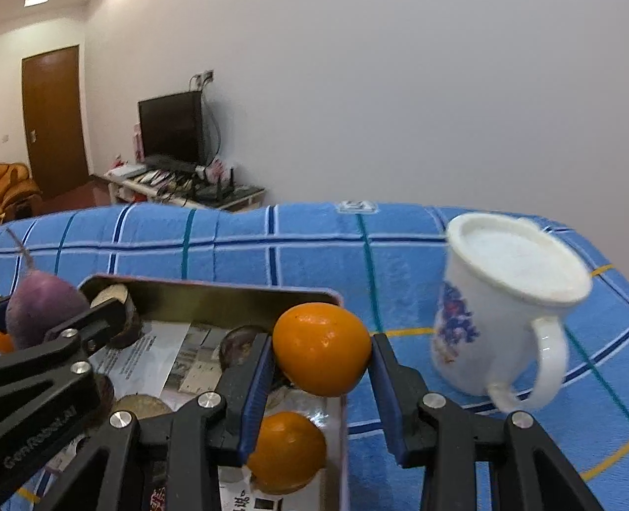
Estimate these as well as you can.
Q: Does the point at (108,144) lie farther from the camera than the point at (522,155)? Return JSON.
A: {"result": true}
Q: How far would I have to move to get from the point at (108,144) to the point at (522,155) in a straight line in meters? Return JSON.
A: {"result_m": 3.717}
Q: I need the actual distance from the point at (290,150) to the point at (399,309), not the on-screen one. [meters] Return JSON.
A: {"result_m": 1.276}
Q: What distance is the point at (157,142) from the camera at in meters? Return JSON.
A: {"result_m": 1.772}
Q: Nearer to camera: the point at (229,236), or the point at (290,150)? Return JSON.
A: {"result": "point at (229,236)"}
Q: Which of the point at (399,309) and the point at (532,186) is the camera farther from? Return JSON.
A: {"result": "point at (532,186)"}
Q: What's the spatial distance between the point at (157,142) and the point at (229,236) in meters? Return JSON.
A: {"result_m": 1.970}
